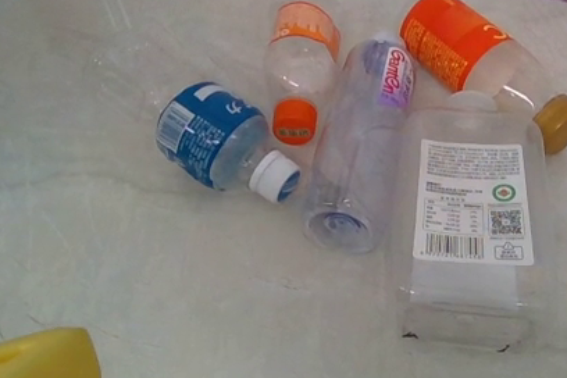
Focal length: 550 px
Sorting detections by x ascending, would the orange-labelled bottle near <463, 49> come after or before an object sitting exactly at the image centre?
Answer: after
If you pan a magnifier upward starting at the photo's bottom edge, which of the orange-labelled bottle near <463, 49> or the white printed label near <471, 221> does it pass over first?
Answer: the white printed label
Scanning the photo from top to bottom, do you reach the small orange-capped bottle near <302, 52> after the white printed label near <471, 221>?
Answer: no
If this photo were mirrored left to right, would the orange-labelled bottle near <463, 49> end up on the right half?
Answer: no
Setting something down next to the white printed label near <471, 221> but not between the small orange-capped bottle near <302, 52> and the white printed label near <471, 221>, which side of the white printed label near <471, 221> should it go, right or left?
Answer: right
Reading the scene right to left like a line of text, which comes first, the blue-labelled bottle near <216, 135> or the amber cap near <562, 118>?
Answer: the amber cap
